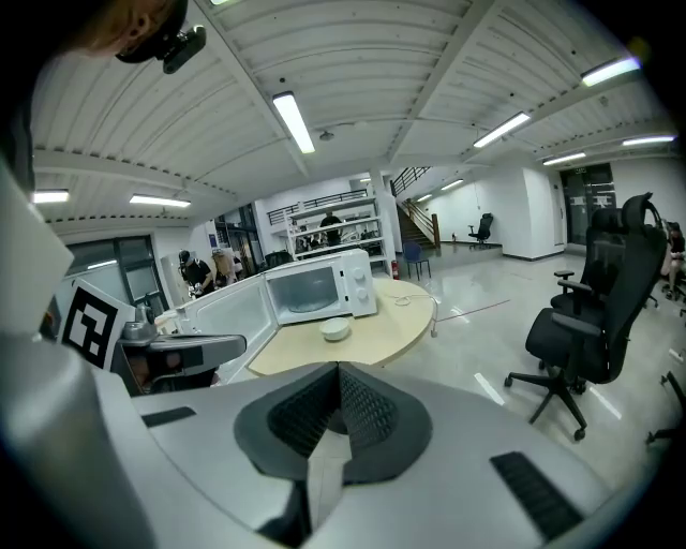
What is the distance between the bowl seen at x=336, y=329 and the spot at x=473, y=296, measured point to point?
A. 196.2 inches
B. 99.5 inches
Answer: B
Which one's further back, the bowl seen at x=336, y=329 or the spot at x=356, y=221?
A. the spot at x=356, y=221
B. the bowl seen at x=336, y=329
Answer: A
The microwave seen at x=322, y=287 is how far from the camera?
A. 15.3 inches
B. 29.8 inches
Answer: B
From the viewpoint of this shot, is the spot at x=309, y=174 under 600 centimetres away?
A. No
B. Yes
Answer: B
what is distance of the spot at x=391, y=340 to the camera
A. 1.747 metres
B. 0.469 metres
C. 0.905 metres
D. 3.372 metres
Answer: B
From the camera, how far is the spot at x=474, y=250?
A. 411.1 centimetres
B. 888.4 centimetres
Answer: A
